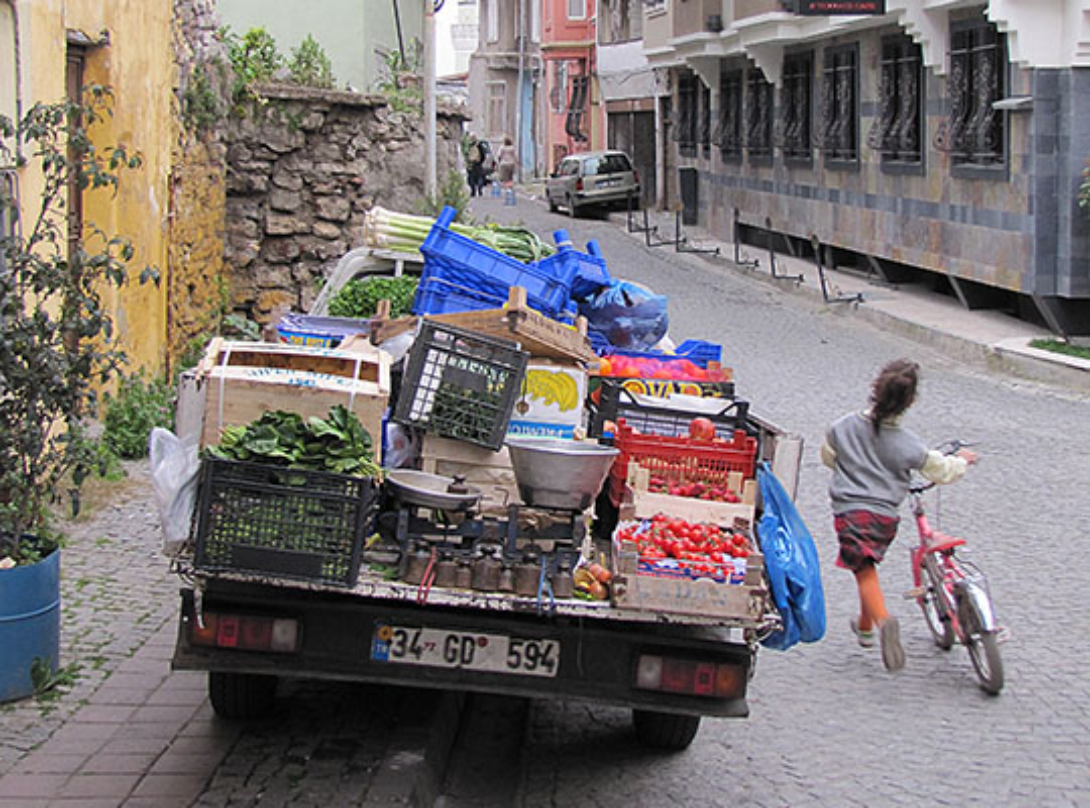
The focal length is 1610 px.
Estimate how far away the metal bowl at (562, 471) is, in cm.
564.5
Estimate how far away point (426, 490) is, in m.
5.52
